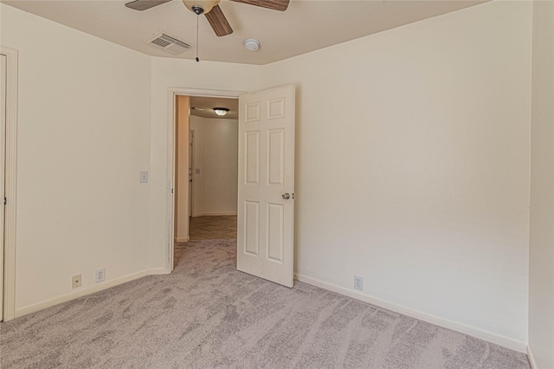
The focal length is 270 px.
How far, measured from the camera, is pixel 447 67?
2012 mm

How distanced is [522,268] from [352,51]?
7.03ft

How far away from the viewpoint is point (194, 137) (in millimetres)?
6570

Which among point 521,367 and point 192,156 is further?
point 192,156

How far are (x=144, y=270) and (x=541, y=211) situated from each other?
3.39 meters

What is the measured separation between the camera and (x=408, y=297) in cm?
220

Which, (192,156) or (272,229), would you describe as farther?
(192,156)

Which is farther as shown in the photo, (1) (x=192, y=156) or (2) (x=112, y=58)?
(1) (x=192, y=156)

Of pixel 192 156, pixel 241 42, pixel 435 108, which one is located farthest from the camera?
pixel 192 156

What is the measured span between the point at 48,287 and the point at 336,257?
254cm

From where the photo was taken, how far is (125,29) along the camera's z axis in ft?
7.70

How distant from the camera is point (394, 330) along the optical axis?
196cm

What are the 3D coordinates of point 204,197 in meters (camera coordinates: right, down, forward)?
(-1.88, 0.33, 6.93)

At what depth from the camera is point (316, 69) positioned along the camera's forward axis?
8.92ft

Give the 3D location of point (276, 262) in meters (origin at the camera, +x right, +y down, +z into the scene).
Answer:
(0.00, 0.82, 2.79)

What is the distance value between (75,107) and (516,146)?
348 cm

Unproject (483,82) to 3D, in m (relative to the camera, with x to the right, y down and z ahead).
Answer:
(1.46, -0.72, 1.88)

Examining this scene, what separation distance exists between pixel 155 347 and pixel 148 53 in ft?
9.05

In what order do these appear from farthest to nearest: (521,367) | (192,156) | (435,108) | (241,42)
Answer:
(192,156) → (241,42) → (435,108) → (521,367)

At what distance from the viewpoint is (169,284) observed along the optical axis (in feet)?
8.87

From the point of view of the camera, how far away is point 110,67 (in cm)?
261

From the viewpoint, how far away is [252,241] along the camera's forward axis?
3020mm

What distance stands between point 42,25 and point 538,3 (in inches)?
140
